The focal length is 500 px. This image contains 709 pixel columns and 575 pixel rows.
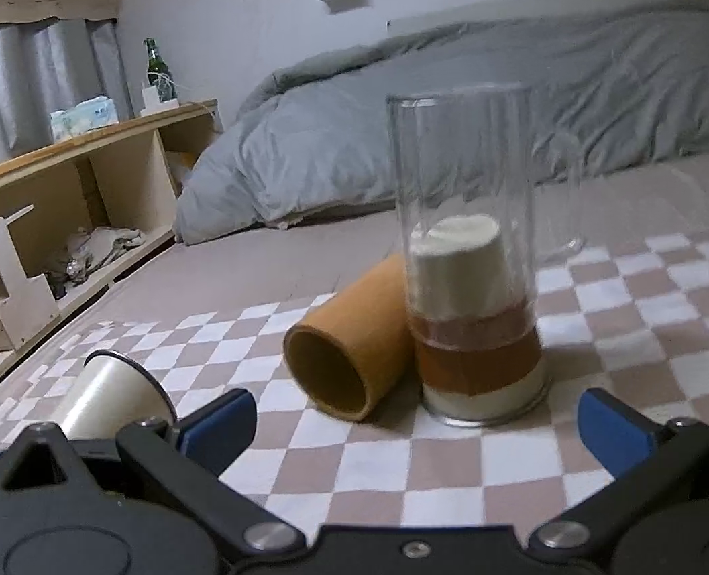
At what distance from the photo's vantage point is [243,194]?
1075 millimetres

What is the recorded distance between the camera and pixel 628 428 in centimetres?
9.4

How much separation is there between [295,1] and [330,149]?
1.957 feet

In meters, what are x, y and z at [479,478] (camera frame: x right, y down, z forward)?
(0.062, 0.098, 0.236)

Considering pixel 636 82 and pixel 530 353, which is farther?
pixel 636 82

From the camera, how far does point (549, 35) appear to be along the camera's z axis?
1.041 meters

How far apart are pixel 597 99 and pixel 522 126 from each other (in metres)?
0.871

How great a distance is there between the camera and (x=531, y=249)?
0.248 metres

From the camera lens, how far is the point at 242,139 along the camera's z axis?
1103 mm

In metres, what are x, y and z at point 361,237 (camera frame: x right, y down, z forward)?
(0.012, -0.091, 0.910)

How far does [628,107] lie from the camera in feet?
2.908

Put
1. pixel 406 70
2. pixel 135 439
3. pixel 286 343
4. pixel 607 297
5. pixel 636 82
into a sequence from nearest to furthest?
pixel 135 439 < pixel 286 343 < pixel 607 297 < pixel 636 82 < pixel 406 70

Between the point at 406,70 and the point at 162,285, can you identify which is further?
the point at 406,70

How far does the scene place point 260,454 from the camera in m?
0.305

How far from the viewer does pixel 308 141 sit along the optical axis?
1041 mm

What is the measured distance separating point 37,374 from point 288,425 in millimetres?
462

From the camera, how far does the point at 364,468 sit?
0.878 ft

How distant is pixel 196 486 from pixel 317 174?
3.228 ft

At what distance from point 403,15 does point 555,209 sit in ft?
2.601

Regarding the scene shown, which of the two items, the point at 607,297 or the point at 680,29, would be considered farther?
the point at 680,29

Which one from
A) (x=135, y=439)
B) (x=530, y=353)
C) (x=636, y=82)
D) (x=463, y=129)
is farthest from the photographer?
(x=636, y=82)

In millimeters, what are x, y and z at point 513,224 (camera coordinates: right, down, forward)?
(79, -31, 240)

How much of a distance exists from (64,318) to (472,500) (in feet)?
2.728
